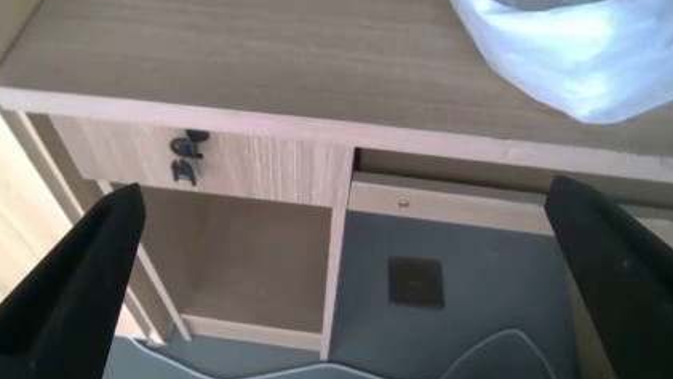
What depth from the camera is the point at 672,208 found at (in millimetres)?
533

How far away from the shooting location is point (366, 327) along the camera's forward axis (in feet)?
3.434

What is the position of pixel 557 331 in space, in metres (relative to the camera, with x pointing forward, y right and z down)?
(1.069, 0.437, 0.285)

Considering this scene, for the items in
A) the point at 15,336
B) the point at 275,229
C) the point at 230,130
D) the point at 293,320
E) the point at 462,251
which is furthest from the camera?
the point at 462,251

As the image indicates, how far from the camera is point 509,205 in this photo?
0.520 m

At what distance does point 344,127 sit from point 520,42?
0.140 meters

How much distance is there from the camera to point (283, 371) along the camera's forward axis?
0.982 m

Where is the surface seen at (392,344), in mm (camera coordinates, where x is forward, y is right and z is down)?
(1030, 110, 306)

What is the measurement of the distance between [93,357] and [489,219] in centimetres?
48.9

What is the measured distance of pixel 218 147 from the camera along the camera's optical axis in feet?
1.594

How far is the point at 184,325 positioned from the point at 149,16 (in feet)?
2.003

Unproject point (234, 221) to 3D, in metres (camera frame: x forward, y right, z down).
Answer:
(1.024, -0.199, 0.065)

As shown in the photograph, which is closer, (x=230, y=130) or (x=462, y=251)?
(x=230, y=130)

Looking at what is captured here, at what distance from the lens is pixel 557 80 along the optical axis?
0.406 metres

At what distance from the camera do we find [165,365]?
0.973 metres

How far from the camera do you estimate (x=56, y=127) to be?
482 millimetres

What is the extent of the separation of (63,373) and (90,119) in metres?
0.408

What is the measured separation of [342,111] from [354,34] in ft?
0.322

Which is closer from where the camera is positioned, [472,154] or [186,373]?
[472,154]

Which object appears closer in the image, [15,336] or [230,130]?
[15,336]

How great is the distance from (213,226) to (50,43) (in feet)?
1.940

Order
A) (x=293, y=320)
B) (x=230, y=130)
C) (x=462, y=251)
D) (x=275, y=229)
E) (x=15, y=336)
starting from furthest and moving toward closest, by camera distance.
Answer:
(x=462, y=251) → (x=275, y=229) → (x=293, y=320) → (x=230, y=130) → (x=15, y=336)

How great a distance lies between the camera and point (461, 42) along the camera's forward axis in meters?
0.494
